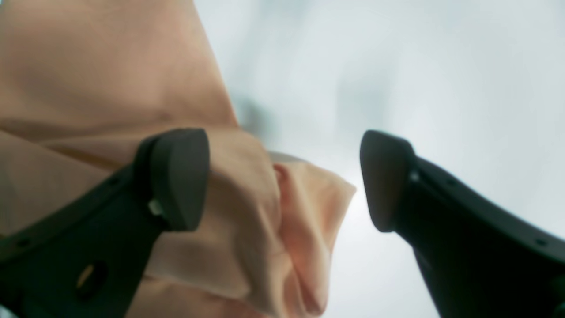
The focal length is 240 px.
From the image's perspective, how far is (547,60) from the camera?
0.724 feet

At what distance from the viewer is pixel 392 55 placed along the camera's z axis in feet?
0.648

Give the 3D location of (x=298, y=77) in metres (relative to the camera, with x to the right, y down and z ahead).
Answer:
(0.011, -0.063, 0.186)

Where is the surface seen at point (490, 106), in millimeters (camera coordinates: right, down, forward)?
(186, -48, 215)

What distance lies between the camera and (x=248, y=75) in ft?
0.591

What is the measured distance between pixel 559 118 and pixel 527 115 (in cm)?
4.0

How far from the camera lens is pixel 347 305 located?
0.212 meters

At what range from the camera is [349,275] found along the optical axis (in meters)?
0.209

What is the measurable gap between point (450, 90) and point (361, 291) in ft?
0.629

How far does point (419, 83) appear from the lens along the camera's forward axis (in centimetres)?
20.2

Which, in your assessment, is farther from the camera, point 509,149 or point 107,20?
point 509,149

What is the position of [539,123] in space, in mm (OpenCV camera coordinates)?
(244, -34, 226)

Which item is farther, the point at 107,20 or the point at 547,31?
the point at 547,31

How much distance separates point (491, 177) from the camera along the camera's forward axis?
222 millimetres

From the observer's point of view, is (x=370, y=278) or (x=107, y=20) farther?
(x=370, y=278)

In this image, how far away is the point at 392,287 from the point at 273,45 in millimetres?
230

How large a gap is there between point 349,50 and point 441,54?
0.271ft

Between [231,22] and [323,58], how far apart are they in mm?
73

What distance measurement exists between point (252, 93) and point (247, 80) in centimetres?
1.0

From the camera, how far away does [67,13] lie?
15.0 centimetres

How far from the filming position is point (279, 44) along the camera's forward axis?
0.183 metres
